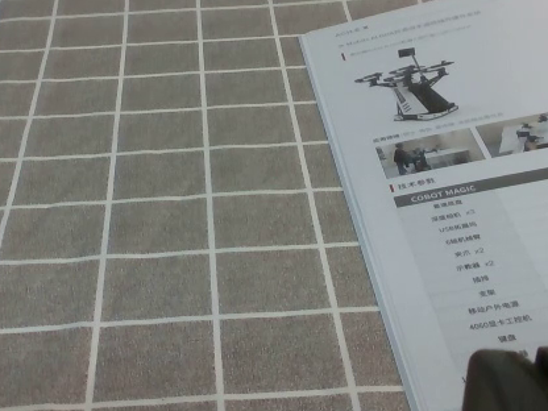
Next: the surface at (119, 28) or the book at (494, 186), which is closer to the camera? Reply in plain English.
That's the book at (494, 186).
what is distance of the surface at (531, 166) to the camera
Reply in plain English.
38.4 cm.
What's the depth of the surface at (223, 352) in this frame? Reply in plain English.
I'd estimate 30.7 cm.
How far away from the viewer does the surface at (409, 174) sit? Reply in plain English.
Looks like 38.8 cm.
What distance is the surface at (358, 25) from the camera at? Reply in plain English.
Somewhere near 50.4 cm.
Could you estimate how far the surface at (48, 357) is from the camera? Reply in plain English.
Maybe 30.5 cm.
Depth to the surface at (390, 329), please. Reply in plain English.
It's roughly 31.7 cm from the lens.
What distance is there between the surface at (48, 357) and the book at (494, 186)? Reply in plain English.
Approximately 21.3 cm.
